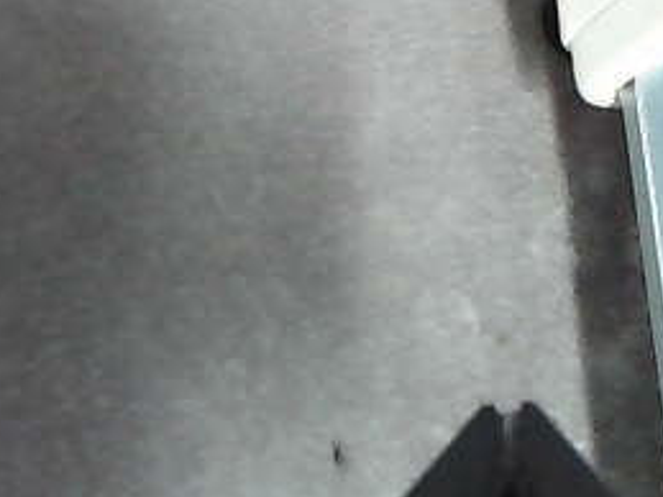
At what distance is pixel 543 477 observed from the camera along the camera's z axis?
0.101 m

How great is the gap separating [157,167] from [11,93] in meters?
0.030

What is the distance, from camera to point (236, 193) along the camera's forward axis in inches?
9.48

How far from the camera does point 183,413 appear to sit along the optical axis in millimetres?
228

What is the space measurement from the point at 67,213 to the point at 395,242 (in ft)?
0.213

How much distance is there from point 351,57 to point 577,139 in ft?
0.184

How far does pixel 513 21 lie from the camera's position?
268mm

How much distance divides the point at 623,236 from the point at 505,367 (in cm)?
4.4

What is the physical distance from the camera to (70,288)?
0.228 metres

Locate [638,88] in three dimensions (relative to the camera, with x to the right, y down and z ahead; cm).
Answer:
(6.1, -3.2, 22.7)

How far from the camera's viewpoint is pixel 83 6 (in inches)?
9.53

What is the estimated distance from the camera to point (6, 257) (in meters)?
0.227

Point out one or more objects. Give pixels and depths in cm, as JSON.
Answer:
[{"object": "tabletop", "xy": [60, 52], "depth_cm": 23.9}]

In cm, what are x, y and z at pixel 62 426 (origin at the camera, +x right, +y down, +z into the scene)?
(-4.7, 3.1, 22.3)

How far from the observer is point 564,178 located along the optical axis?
10.31 inches
